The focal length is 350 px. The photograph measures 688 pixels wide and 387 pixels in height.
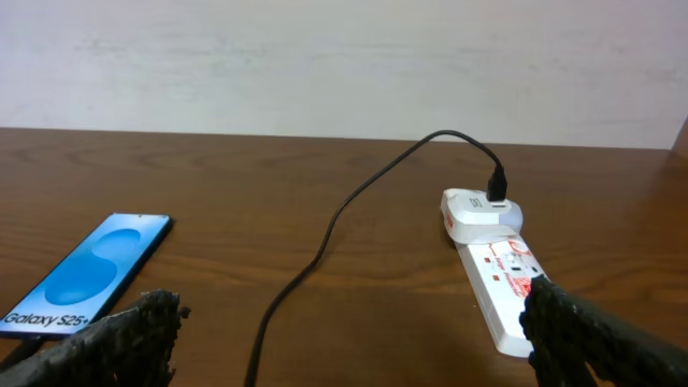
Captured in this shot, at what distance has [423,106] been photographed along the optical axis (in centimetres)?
59.3

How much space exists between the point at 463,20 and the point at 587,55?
0.21 m

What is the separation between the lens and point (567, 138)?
0.61 metres

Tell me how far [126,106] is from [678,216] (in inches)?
33.01

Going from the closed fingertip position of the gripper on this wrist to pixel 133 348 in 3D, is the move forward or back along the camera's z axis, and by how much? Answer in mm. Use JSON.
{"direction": "back", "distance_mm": 19}

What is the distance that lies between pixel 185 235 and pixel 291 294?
5.79 inches

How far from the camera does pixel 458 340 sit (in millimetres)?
276

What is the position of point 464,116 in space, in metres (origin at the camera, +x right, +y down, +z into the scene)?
(0.214, -0.130, 0.600)

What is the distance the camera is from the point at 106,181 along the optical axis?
471 millimetres

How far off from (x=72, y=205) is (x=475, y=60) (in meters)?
0.60

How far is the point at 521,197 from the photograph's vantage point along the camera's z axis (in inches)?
18.07

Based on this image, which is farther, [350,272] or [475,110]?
[475,110]

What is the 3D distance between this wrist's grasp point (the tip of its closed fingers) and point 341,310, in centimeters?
21.5

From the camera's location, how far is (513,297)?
0.921 ft

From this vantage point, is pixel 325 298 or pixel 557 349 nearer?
pixel 557 349

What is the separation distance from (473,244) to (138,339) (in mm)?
316

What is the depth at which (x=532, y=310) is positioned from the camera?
9.1 cm

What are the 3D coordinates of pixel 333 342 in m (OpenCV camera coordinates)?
(-0.006, 0.118, 0.273)

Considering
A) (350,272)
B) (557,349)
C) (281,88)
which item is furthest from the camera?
(281,88)

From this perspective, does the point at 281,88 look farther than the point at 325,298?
Yes

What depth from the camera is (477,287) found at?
0.31 metres

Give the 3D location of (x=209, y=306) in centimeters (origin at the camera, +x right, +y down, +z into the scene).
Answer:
(-11.3, 9.9, 29.8)

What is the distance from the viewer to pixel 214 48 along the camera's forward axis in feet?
1.82

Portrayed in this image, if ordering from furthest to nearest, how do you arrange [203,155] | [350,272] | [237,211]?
1. [203,155]
2. [237,211]
3. [350,272]

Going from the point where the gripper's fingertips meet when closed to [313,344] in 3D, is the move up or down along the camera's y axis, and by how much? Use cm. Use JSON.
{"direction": "down", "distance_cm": 8.4}

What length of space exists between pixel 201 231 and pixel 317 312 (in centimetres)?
17.2

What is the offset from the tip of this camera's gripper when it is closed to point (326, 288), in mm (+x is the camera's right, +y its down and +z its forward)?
(-13, 54, 225)
